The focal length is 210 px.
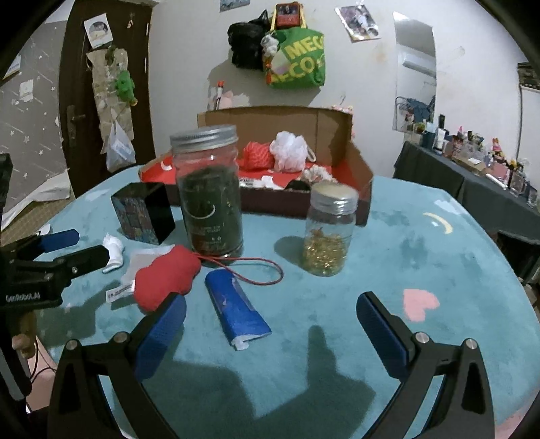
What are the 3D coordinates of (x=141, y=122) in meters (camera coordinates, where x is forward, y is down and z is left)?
(1.171, -0.843, 0.975)

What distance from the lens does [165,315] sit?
83 mm

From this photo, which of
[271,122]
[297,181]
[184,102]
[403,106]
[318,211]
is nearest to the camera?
[318,211]

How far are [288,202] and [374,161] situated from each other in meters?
1.162

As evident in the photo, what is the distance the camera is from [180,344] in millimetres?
128

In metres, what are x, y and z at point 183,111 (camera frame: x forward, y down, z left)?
(1.199, -0.883, 0.623)

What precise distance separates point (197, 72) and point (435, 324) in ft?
5.255

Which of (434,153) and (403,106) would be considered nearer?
(434,153)

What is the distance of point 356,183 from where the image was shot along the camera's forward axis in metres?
0.298

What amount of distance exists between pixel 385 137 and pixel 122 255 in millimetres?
1357

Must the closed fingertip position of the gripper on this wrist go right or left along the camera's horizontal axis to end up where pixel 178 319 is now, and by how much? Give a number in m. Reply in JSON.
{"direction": "left", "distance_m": 0.051}

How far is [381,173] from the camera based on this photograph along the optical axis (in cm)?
116.2

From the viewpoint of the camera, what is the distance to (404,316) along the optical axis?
14.2 centimetres

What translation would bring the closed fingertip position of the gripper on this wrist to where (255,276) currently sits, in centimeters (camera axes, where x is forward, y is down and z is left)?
(6.0, 0.3, 1.5)

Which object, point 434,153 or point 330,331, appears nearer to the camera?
point 330,331

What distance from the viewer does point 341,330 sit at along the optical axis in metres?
0.140

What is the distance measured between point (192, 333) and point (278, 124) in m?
0.450

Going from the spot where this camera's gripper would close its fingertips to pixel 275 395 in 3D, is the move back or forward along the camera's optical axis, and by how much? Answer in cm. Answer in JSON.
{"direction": "back", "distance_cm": 2.8}

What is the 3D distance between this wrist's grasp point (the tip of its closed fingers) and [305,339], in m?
0.047

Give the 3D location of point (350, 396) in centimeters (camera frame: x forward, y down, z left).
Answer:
(9.5, 10.5, -5.1)

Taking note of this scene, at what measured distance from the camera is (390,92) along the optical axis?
0.852m

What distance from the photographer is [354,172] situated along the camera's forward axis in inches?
12.60

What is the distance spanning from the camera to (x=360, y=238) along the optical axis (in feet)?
0.775

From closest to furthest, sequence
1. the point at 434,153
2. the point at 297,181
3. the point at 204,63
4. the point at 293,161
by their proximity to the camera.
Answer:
the point at 297,181 → the point at 293,161 → the point at 434,153 → the point at 204,63

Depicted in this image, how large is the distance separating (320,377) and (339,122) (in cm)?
46.4

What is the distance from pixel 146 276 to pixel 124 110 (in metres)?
1.466

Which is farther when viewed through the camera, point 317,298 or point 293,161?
point 293,161
